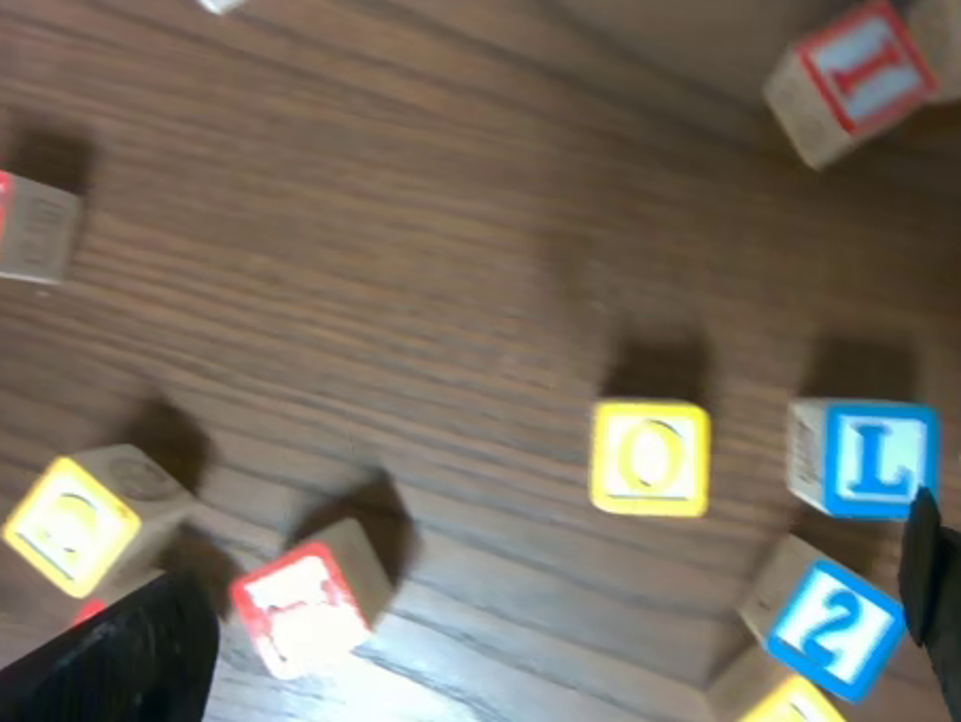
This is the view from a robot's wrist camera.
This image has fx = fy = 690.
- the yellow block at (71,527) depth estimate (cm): 19
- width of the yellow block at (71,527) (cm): 3
